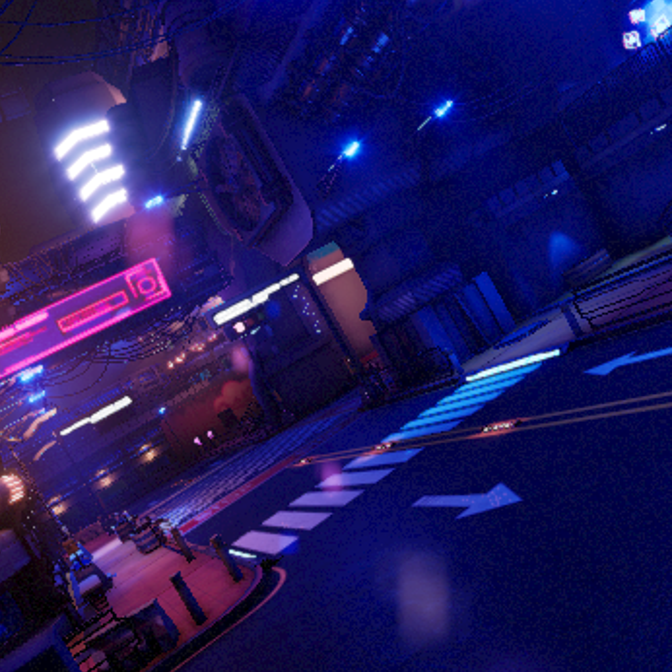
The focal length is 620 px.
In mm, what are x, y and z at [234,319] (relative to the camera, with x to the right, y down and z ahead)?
(-4570, -596, 27286)

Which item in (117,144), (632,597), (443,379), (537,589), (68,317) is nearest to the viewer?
(632,597)

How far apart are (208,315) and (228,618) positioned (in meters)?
17.5

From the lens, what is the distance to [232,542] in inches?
677

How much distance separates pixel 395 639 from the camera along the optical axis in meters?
7.38

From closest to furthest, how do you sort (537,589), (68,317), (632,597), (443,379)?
(632,597) → (537,589) → (443,379) → (68,317)

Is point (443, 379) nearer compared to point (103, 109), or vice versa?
point (443, 379)

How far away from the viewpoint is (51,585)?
16.2m

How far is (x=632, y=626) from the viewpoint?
5.59m

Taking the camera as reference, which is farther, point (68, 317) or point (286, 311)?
point (286, 311)

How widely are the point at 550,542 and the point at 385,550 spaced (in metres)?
3.38

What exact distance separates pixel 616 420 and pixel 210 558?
34.3 feet

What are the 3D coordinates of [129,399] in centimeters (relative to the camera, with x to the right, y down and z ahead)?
(-1317, 411, 3810)

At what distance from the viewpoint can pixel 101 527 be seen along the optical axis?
3905cm

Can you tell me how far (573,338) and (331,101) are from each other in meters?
12.6

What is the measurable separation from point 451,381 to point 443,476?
10514mm

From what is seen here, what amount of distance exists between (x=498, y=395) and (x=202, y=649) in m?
10.6

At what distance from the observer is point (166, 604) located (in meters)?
13.6

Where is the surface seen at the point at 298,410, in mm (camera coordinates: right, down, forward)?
(-2768, 5402, 42968)

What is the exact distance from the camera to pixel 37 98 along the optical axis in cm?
6764

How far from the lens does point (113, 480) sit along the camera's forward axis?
58042 mm

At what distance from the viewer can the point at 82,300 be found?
3850cm
